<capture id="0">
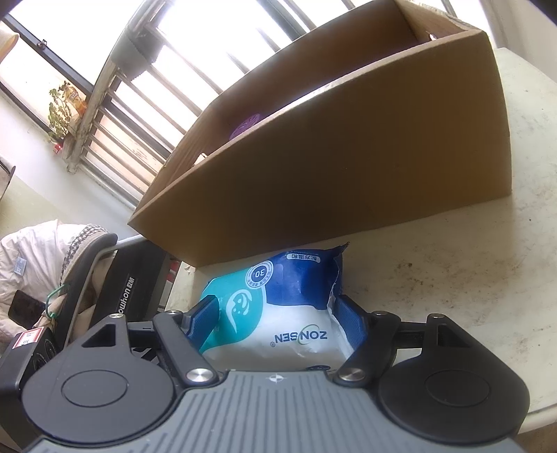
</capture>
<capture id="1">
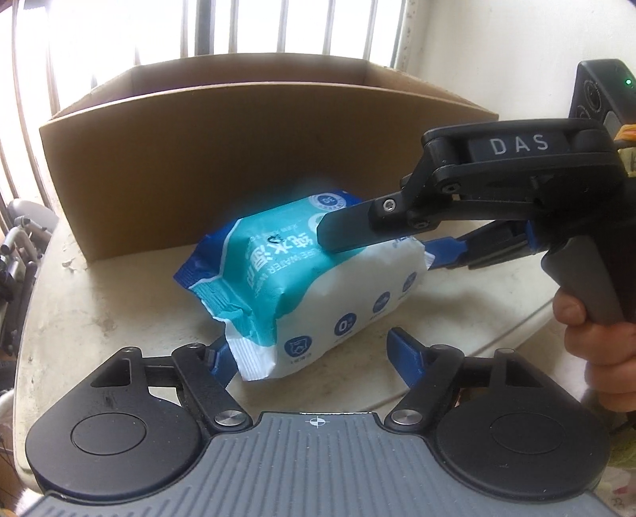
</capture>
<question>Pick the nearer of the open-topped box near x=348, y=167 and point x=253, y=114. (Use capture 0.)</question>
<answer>The open-topped box near x=348, y=167</answer>
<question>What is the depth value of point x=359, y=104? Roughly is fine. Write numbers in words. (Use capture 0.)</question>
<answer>Four inches</answer>
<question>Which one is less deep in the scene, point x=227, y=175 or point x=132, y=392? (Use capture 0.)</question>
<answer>Point x=132, y=392</answer>
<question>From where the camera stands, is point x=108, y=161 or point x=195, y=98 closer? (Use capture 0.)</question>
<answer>Point x=195, y=98</answer>
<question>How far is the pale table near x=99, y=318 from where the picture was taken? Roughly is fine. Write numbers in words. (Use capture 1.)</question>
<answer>Seven inches</answer>
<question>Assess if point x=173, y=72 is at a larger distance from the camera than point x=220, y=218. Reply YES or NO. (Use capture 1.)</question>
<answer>YES</answer>
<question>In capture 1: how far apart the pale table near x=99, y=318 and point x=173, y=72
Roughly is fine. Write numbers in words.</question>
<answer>Fourteen inches</answer>
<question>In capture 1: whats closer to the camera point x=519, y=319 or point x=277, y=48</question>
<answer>Point x=519, y=319</answer>
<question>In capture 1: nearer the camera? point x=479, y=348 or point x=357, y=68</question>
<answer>Point x=479, y=348</answer>
